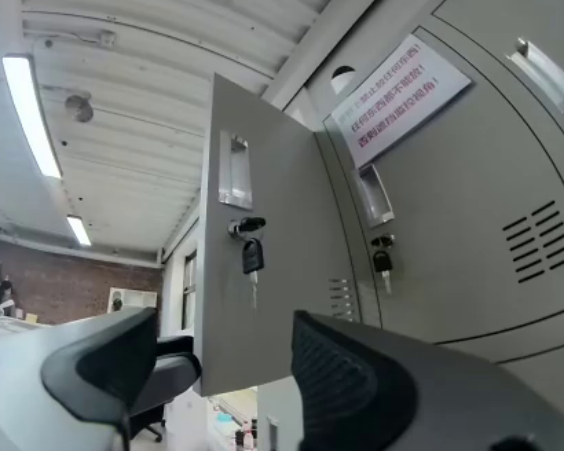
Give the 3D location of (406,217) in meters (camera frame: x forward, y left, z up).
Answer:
(0.282, -0.172, 0.008)

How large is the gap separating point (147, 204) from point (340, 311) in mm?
2929

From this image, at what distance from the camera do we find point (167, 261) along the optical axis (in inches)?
164.25

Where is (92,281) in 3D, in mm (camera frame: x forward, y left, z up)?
(3200, 3929, -1315)

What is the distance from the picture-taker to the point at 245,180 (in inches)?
8.48

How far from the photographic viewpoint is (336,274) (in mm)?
297

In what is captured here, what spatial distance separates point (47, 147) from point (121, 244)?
342.9 centimetres

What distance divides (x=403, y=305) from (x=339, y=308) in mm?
87

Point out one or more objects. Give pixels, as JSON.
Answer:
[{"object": "door", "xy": [262, 261]}]

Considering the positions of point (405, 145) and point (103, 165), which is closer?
point (405, 145)

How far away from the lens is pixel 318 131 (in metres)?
0.437

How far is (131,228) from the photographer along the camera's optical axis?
3.062 metres

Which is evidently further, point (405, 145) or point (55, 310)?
point (55, 310)

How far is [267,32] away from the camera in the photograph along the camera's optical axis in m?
0.991

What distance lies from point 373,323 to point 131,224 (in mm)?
3751

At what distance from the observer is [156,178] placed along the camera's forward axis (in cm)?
202.0

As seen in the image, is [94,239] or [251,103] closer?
[251,103]

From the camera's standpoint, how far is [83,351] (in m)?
0.033
